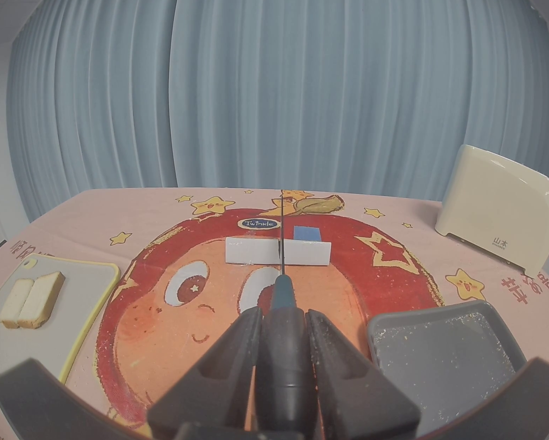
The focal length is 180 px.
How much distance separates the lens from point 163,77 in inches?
26.22

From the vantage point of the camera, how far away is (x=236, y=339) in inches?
2.48

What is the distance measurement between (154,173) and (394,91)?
1.296 m

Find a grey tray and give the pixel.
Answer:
(441, 356)

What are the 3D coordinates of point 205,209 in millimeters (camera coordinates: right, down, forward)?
(-126, -19, 321)

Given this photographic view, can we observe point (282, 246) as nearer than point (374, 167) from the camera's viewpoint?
Yes

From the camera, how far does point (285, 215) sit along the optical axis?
30.6 cm

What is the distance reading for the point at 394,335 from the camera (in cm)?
11.3

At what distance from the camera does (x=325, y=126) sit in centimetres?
75.6

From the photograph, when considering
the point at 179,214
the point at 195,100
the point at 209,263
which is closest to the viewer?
the point at 209,263

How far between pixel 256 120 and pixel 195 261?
2.461 feet

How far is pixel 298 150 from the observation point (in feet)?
2.683

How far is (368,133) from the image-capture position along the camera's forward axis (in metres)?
0.754

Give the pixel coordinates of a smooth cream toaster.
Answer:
(504, 208)

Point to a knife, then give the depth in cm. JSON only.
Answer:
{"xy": [283, 342], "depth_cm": 6.7}

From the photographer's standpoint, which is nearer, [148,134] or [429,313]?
[429,313]

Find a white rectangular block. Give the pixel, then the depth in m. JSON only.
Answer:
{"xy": [244, 251], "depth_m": 0.198}

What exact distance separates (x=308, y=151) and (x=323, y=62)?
0.413 m

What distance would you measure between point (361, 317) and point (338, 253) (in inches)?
3.55

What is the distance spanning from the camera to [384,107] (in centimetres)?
65.7

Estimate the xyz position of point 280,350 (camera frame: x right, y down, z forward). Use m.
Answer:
(0.002, 0.052, 0.064)
